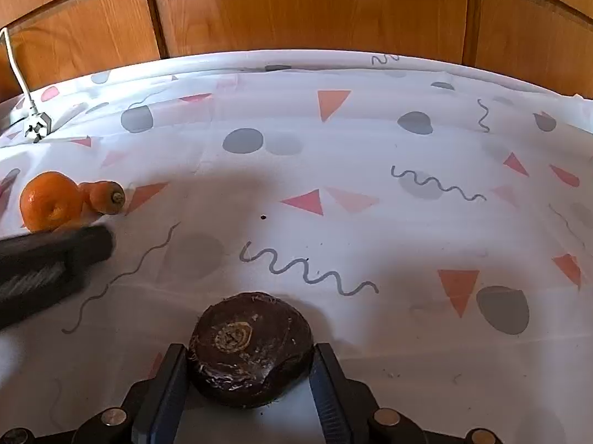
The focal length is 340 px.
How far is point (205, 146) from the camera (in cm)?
24.1
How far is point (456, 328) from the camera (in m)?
0.12
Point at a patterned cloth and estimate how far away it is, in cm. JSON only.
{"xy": [483, 246], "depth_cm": 15.0}
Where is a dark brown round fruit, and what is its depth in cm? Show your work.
Pixel: (251, 343)
Opposite edges: (201, 391), (291, 306)
Apparent span = √((291 − 201)² + (391 − 306)²) = 124 px
Actual span ≈ 4.3 cm
Depth = focal length × actual span / apparent span = 340 × 4.3 / 124 = 11.8 cm
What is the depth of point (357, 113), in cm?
23.6
